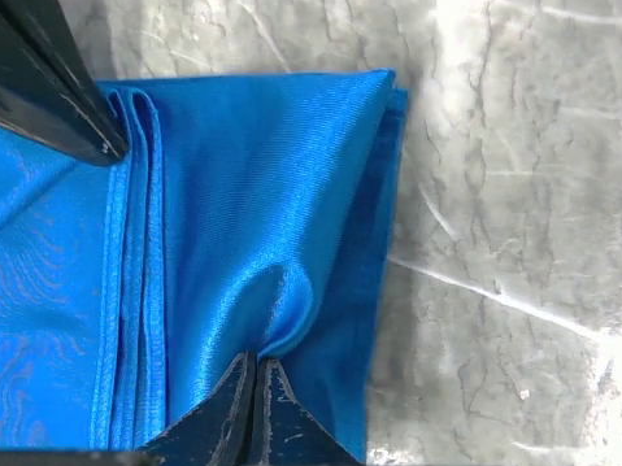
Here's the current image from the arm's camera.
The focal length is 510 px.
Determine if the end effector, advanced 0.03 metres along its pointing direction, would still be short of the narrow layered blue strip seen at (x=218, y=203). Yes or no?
yes
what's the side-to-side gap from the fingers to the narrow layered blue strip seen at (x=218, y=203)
left: 0.016 metres
